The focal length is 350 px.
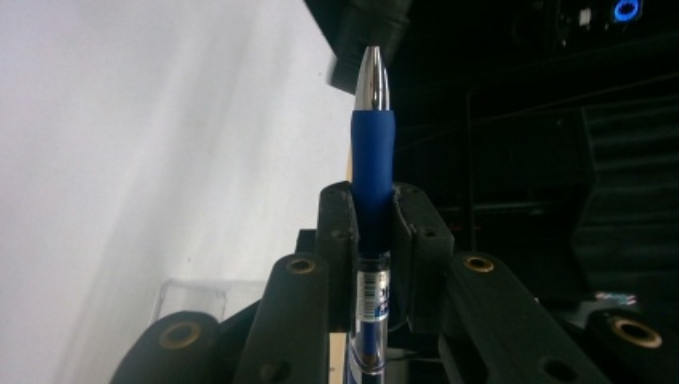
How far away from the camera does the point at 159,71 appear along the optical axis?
0.226 m

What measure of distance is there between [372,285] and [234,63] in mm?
255

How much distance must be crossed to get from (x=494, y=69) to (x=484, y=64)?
4.1 centimetres

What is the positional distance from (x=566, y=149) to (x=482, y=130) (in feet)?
1.062

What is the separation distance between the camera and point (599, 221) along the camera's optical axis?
5.473 ft

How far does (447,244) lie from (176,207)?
0.201 m

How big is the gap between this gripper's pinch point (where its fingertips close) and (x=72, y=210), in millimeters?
154

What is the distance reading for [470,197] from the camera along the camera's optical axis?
1.212 m

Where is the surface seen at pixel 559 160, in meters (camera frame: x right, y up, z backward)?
(0.886, 0.123, -1.388)

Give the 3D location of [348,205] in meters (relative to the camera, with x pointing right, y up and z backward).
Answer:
(0.003, -0.004, -0.094)

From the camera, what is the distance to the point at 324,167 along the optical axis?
430 mm

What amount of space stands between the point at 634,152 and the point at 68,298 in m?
1.993

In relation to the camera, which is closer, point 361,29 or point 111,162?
point 361,29

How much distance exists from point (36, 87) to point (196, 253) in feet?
0.421

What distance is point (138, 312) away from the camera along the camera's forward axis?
19.9 centimetres

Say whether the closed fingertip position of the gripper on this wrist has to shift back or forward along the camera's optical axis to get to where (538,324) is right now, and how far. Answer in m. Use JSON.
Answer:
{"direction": "back", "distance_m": 0.057}

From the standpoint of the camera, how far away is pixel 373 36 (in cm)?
14.7

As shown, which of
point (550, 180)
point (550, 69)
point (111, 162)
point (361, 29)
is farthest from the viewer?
point (550, 180)

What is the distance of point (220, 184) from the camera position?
0.267 m

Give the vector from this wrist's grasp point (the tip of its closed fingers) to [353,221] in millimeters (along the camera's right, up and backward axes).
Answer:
(-5, -1, 27)

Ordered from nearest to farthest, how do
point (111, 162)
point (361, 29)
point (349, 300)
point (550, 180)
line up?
point (349, 300) → point (361, 29) → point (111, 162) → point (550, 180)

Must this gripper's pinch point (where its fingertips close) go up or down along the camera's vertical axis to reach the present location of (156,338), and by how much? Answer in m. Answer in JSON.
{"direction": "down", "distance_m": 0.017}

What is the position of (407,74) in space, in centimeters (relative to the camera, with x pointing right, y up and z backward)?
(27.7, 47.3, -140.5)

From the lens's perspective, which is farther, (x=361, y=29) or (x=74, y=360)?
(x=74, y=360)

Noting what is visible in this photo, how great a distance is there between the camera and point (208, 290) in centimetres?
20.1

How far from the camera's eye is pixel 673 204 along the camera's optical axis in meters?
1.565

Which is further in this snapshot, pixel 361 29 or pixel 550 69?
pixel 550 69
